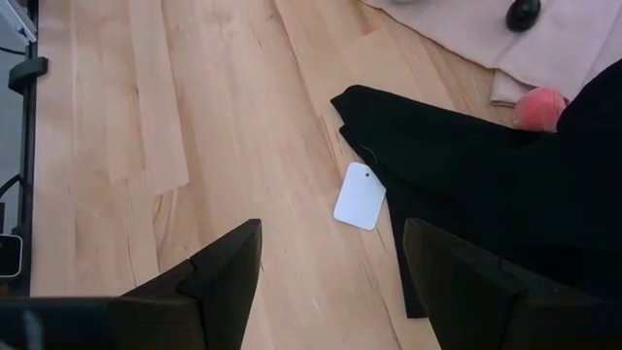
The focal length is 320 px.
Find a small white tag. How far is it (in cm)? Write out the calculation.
Pixel: (362, 195)
Opposite edges: (352, 224), (370, 169)
Span in the image = sqrt((370 - 352)**2 + (224 - 169)**2) = 58 px
True span ~ 4.8 cm
Depth = focal length * true span / span in the image = 320 * 4.8 / 58 = 26.5 cm
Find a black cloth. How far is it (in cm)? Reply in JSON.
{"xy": [517, 189], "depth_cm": 22.7}
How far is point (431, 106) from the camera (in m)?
0.267
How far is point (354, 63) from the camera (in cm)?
30.4
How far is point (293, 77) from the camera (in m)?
0.318
